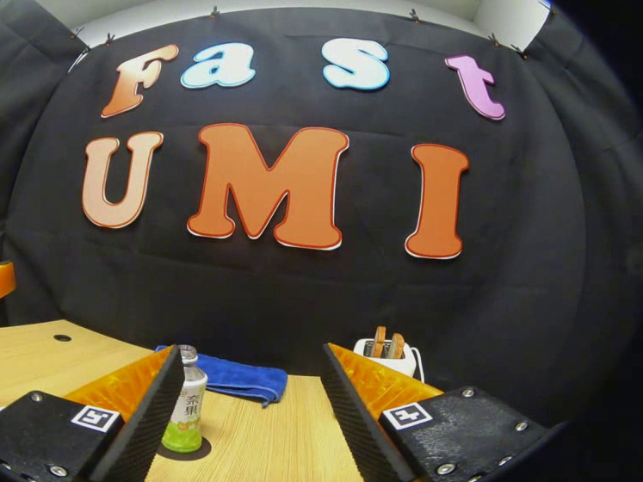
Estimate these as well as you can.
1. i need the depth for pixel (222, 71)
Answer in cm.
66.8 cm.
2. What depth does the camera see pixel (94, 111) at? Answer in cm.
Its depth is about 63.5 cm.
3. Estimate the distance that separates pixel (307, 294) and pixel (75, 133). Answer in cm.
Straight line: 100.2 cm.
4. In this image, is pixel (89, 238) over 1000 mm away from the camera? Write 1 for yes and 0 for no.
0
